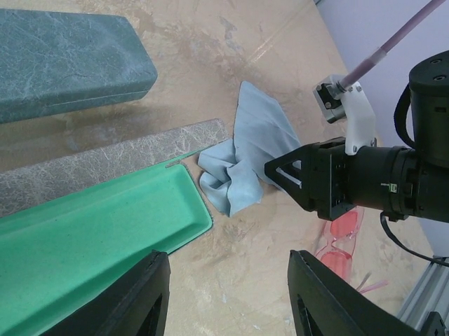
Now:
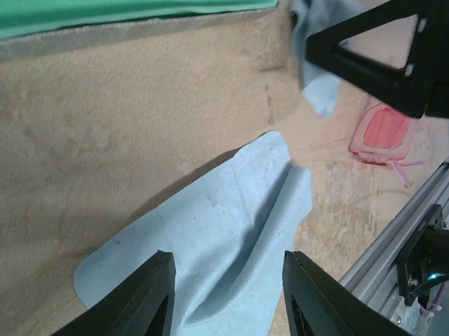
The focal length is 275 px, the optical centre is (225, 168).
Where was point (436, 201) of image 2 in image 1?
[431, 309]
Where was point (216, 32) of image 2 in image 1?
[173, 253]
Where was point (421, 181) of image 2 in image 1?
[403, 293]
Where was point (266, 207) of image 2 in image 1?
out of view
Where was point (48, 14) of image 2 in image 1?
[70, 291]
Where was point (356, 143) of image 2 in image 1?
hidden
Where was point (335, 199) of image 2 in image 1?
out of view
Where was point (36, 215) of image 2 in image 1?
out of view
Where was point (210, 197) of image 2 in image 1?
out of view
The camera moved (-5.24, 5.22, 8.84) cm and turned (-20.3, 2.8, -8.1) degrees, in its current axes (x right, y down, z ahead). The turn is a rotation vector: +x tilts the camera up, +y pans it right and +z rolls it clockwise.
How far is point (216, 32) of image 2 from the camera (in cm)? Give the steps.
In image 1: (173, 253)
Lens distortion: small
Corrected for the turn = (173, 253) rotated by (20.3, -2.8, 8.1) degrees = (157, 145)
Shift in y = 145 - 32 = 113 px
Pixels from centre = 145 - 168 = -23 px
Depth = (focal length × move down - pixels from centre × move ahead) / shift = (275 × 5.22 - (-23) × 8.84) / 113 = (1435.5 - (-203.32)) / 113 = 1638.82 / 113 = 14.5 cm
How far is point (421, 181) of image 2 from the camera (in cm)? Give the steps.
In image 1: (403, 293)
Lens distortion: small
Corrected for the turn = (403, 293) rotated by (20.3, -2.8, 8.1) degrees = (358, 206)
Shift in x = 358 - 421 = -63 px
Pixels from centre = 358 - 225 = 133 px
Depth = (focal length × move right - pixels from centre × move ahead) / shift = (275 × (-5.24) - 133 × 8.84) / (-63) = (-1441 - 1175.72) / (-63) = -2616.72 / (-63) = 41.5 cm
